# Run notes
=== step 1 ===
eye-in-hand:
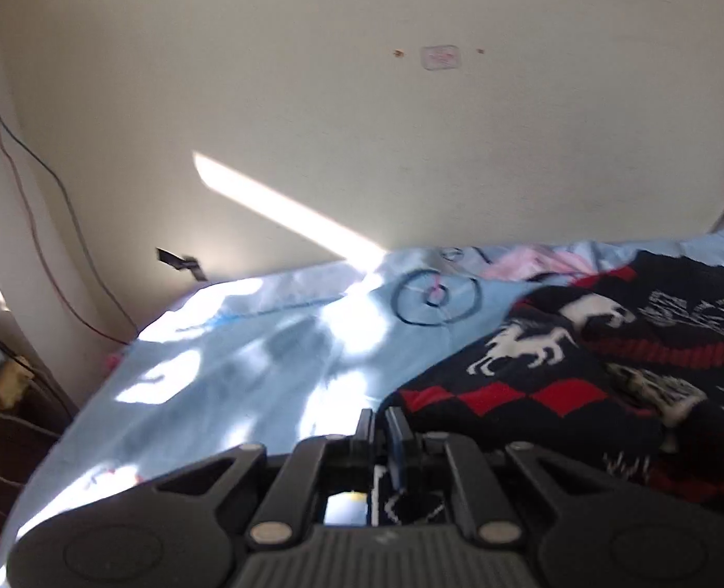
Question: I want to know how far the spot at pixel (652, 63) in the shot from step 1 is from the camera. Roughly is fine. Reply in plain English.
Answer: I'd estimate 26 centimetres.

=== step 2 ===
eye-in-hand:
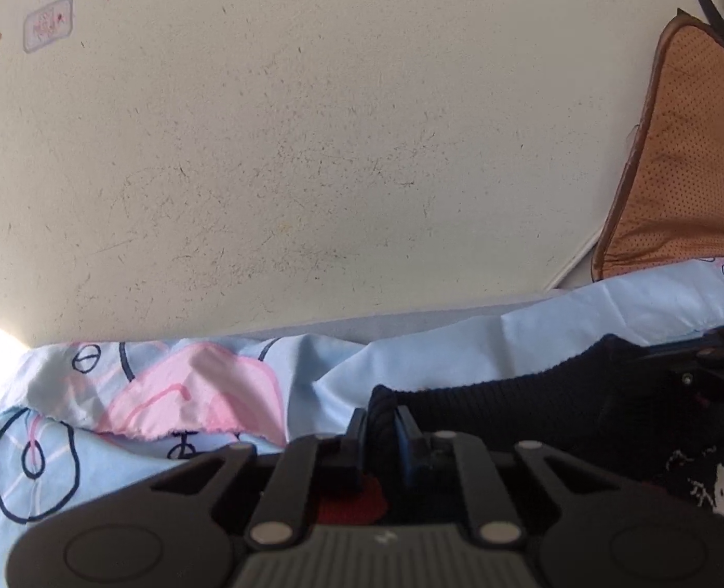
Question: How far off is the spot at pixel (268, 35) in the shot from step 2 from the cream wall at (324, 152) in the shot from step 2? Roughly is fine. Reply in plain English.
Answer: They're about 7 centimetres apart.

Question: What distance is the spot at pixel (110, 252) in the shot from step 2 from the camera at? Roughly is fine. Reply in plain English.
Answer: Its depth is about 19 centimetres.

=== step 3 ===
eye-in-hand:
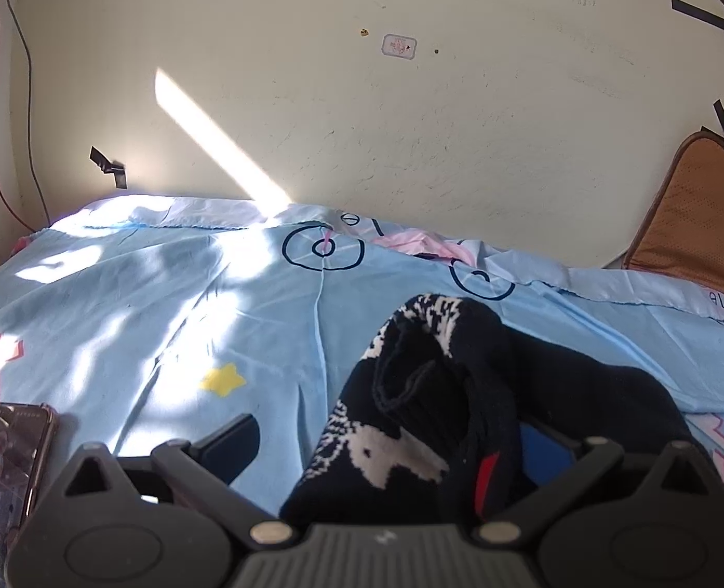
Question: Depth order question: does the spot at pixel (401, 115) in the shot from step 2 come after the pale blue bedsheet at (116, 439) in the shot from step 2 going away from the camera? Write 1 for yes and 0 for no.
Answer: 1

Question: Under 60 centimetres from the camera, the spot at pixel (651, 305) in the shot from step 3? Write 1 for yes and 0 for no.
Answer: 1

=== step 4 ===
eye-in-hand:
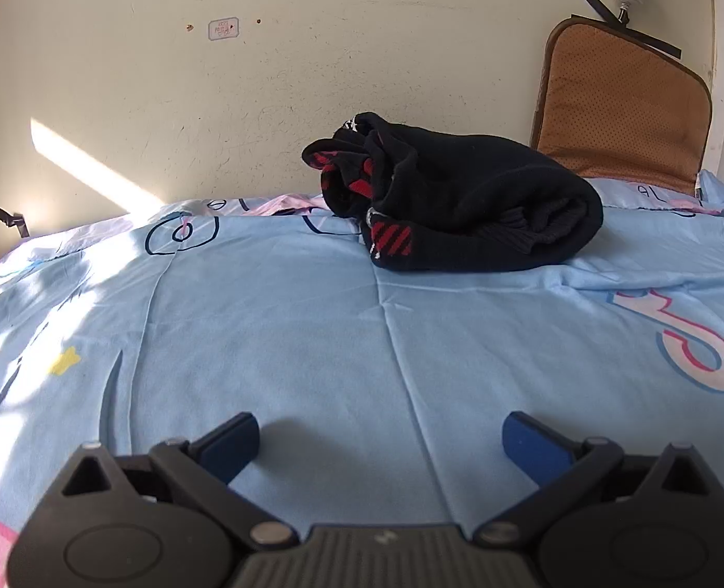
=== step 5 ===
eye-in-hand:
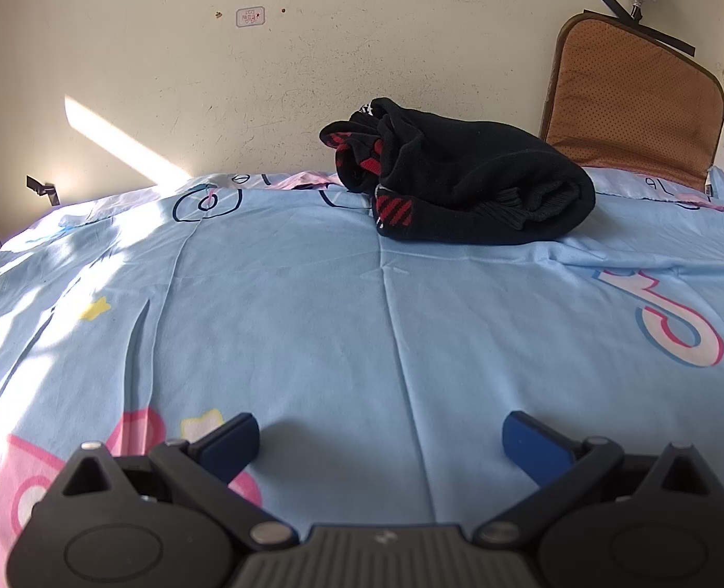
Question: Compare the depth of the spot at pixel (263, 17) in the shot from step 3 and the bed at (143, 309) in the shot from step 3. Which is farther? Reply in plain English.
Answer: Farther: the spot at pixel (263, 17) in the shot from step 3

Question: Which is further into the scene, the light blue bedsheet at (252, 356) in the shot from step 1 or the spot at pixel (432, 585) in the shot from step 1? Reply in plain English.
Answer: The light blue bedsheet at (252, 356) in the shot from step 1 sits farther back.

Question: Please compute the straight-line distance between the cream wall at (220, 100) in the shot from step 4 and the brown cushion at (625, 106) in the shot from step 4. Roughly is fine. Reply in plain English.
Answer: Around 50 centimetres.

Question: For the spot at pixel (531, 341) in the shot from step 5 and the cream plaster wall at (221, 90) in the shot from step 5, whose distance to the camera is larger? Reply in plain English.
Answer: The cream plaster wall at (221, 90) in the shot from step 5 is deeper.

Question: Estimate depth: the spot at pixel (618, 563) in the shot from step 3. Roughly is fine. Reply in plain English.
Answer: Depth: 4 centimetres.

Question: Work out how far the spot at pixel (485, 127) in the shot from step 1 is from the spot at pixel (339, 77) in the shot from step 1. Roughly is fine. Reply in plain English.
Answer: approx 15 centimetres

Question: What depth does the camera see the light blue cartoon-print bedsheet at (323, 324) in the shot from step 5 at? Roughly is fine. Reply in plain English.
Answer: Depth: 20 centimetres.

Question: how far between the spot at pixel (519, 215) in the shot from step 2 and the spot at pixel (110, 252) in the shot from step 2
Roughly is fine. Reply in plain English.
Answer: The distance is about 26 centimetres.

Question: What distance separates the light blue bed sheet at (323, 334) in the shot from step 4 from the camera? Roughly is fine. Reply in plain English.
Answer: It's 20 centimetres away.

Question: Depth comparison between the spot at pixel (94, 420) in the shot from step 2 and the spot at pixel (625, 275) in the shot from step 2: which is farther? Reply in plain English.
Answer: The spot at pixel (625, 275) in the shot from step 2 is farther.

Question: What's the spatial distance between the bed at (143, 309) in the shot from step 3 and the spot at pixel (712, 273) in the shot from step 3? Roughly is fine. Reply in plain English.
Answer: Best guess: 73 centimetres.

